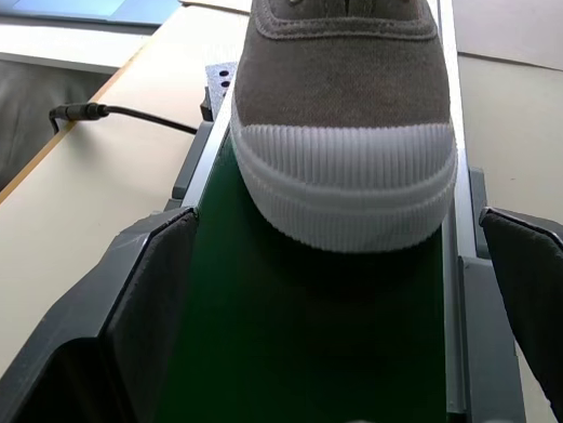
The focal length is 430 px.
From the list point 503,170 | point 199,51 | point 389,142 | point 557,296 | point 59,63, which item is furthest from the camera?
point 59,63

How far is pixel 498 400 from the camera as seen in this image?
103 millimetres

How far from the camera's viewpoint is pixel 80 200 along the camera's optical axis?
0.769 ft

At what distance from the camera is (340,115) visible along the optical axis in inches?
4.32

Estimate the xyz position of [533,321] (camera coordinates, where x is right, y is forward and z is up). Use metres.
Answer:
(0.048, 0.078, -0.021)

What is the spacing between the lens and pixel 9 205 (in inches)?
9.22

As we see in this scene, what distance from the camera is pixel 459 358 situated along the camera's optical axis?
0.112m

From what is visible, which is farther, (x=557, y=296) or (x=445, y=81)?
(x=445, y=81)

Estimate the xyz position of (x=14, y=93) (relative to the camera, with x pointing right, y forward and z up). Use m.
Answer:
(-0.317, 0.514, 0.141)

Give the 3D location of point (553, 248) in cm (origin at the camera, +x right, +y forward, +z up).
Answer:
(4.8, 7.2, -0.7)

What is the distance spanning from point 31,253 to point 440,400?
0.198m

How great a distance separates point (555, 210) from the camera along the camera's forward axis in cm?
20.8

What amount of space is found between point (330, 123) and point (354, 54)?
20 millimetres

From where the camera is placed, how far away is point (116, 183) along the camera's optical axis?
241 millimetres

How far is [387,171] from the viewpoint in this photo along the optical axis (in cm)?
10.2

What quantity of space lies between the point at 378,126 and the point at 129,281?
7.0 cm

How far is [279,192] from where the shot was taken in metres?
0.116

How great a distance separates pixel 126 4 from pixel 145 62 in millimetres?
285

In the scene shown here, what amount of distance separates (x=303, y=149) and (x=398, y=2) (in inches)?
1.92

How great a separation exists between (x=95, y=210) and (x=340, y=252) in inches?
6.16

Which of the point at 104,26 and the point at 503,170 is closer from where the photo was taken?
the point at 503,170

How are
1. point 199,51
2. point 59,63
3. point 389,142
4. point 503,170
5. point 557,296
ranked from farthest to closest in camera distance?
point 59,63, point 199,51, point 503,170, point 389,142, point 557,296

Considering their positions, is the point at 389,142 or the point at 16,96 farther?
the point at 16,96
